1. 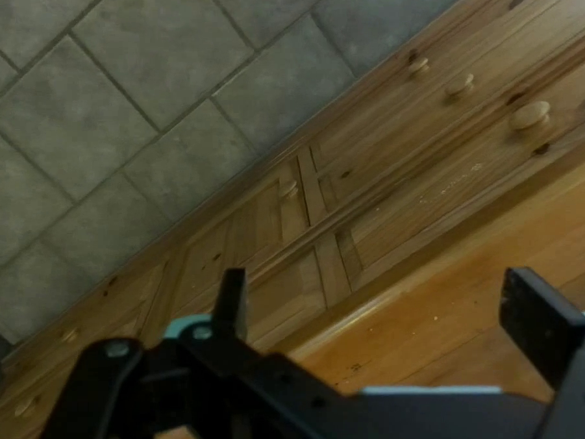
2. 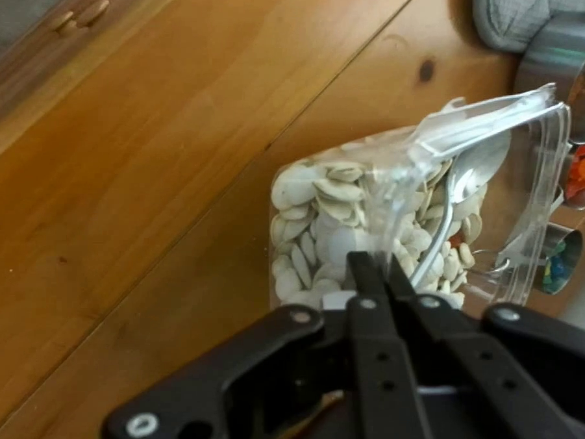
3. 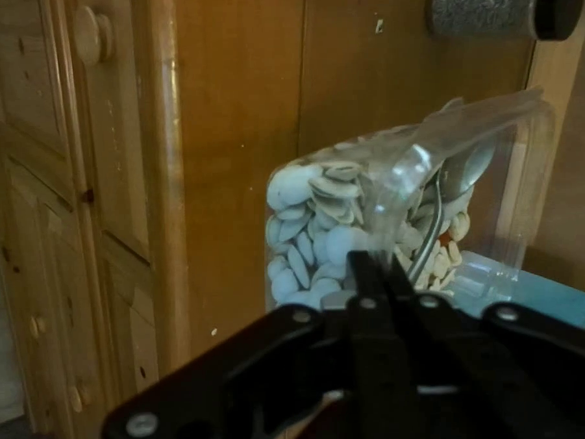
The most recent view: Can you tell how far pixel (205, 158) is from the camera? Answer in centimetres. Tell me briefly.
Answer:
About 25.9 centimeters.
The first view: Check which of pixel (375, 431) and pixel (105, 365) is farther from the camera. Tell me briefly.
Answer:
I'd go with pixel (105, 365).
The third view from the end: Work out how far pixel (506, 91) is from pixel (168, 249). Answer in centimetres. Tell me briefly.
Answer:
Straight line: 79.5 centimeters.
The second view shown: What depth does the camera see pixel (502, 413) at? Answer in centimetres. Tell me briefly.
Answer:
The camera is 8.0 centimeters from pixel (502, 413).
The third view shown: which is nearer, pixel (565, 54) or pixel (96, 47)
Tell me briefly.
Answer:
Going with pixel (96, 47).
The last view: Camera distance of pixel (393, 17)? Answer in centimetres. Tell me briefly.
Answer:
About 32.3 centimeters.
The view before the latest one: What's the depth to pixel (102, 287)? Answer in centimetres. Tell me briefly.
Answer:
It's roughly 22.1 centimeters from the lens.
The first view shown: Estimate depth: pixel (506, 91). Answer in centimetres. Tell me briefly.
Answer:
Somewhere near 61.5 centimeters.
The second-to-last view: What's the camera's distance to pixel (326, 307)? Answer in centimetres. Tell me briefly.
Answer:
Around 13.8 centimeters.
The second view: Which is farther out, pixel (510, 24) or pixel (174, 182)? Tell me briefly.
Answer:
The farther one is pixel (510, 24).
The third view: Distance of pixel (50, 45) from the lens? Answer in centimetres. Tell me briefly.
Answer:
That's 49.4 centimeters.
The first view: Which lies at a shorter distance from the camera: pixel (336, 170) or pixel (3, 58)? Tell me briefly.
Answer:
Should be pixel (336, 170).
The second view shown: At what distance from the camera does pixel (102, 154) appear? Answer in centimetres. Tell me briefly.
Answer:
Pixel (102, 154) sits about 20.2 centimeters away.
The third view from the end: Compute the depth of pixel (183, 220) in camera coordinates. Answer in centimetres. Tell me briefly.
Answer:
122.7 centimeters, roughly.
